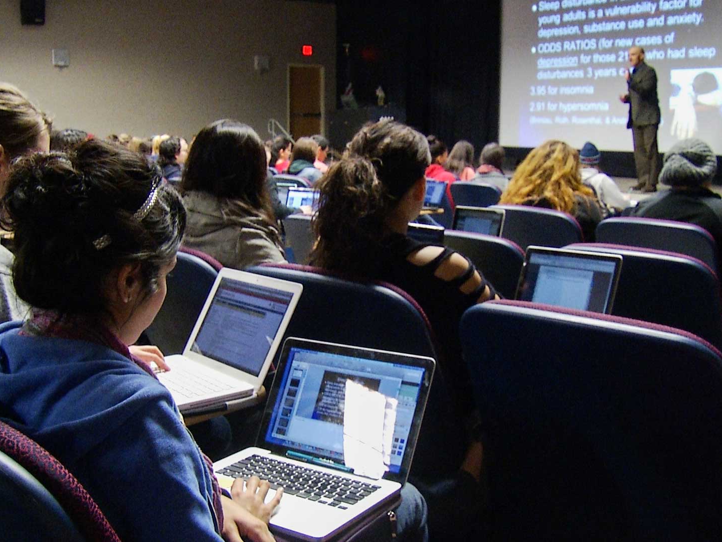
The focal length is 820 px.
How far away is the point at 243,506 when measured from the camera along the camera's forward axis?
120 cm

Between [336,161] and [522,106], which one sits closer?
[336,161]

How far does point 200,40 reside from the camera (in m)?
12.0

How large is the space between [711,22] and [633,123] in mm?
1185

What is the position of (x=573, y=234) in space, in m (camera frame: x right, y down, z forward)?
(0.90, -0.16, 3.47)

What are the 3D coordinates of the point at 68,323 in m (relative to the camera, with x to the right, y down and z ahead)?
(-0.36, 0.06, 1.00)

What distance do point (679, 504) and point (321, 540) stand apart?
2.12 feet

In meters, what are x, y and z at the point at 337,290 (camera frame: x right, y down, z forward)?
(-0.05, 0.04, 1.77)

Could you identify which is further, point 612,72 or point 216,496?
point 612,72

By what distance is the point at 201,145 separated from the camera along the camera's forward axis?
2565 millimetres

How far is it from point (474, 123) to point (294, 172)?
542cm

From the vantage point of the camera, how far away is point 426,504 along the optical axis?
1.67 meters

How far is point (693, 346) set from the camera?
4.06 ft

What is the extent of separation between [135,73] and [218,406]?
35.5 ft

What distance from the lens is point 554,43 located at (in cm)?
981

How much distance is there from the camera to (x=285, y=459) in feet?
4.71

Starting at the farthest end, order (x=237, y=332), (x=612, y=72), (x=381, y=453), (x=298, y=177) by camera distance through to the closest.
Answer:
1. (x=612, y=72)
2. (x=298, y=177)
3. (x=237, y=332)
4. (x=381, y=453)

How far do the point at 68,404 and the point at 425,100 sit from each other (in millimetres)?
11584

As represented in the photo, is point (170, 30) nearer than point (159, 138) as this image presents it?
No

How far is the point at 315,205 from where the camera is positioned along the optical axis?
2.15 metres

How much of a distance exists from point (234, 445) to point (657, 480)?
3.50 ft

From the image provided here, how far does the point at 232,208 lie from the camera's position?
2.50 m

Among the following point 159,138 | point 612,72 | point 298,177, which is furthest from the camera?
point 612,72
